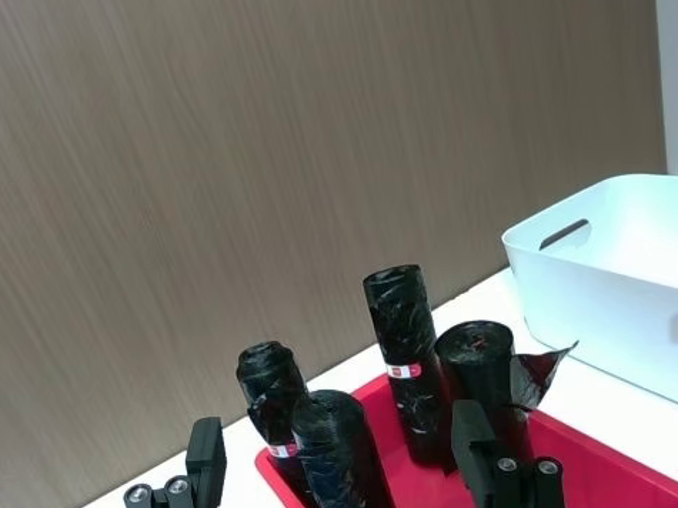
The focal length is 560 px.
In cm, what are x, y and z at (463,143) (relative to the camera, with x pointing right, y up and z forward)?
(14.8, 13.3, 67.8)

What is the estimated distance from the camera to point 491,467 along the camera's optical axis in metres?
0.161

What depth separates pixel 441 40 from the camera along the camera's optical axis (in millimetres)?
634

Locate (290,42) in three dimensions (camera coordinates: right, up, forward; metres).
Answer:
(-0.048, 0.210, 0.551)

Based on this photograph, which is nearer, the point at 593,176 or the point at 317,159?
the point at 317,159

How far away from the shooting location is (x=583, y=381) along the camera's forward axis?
1.692ft

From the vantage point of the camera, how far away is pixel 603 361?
0.515 meters

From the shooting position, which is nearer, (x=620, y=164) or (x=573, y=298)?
(x=573, y=298)

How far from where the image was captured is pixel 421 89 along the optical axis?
63.4 cm

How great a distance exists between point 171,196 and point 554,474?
441mm

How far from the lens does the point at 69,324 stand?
498 millimetres

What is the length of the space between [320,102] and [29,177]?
0.935 feet

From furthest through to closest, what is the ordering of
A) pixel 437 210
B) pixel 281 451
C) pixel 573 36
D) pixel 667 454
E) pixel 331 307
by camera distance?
pixel 573 36, pixel 437 210, pixel 331 307, pixel 667 454, pixel 281 451

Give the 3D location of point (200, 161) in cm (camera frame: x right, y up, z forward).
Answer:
(-13.3, 8.8, 53.1)

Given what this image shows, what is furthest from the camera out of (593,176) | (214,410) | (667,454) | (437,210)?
(593,176)

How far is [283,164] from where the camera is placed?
57.2cm

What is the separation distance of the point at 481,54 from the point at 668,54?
33.3 cm

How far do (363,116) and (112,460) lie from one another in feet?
1.420

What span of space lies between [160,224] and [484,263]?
16.42 inches

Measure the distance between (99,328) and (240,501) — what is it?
20.1cm

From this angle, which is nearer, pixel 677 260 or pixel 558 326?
pixel 558 326

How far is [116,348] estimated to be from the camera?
1.716 ft

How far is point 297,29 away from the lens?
0.551 meters
